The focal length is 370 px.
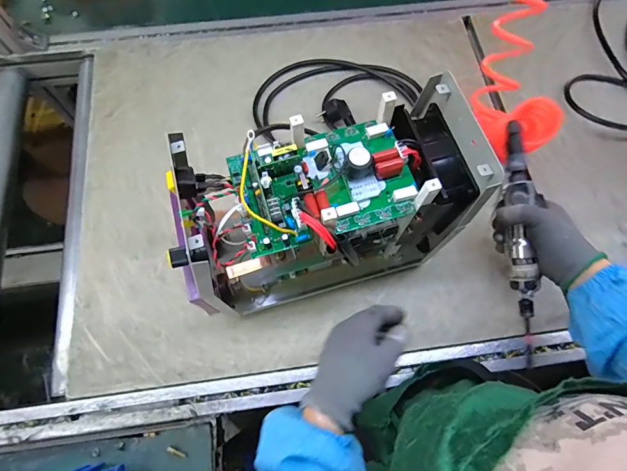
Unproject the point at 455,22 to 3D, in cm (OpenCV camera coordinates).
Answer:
(28.0, -41.9, 72.5)

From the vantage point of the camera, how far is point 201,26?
71.2 cm

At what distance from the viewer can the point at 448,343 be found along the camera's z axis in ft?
1.659

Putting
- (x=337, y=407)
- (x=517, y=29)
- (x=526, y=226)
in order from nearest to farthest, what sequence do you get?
(x=337, y=407) → (x=526, y=226) → (x=517, y=29)

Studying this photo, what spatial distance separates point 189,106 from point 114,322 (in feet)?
1.206

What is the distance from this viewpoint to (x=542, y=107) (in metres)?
0.477

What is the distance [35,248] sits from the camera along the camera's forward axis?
82.2 centimetres

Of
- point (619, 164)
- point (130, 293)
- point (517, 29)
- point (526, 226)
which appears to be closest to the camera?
point (526, 226)

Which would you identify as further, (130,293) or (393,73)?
(393,73)

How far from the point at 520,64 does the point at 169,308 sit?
2.444ft

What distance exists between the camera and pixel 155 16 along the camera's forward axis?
0.718m

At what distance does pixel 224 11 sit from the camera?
726mm

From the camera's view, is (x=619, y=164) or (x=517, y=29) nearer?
(x=619, y=164)

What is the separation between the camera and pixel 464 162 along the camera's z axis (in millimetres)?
379

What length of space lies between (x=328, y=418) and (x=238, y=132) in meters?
0.454

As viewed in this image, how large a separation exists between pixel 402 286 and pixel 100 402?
0.437 metres

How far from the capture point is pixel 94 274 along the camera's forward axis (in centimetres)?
53.8

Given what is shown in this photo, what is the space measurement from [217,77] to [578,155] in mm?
638

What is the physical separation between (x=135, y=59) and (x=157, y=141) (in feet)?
0.614

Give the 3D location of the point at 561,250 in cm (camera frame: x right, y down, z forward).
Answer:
(29.3, 1.8, 43.5)

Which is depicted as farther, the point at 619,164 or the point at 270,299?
the point at 619,164

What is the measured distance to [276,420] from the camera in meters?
0.312

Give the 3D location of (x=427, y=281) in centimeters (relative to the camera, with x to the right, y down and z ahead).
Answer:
(17.0, 6.8, 54.7)
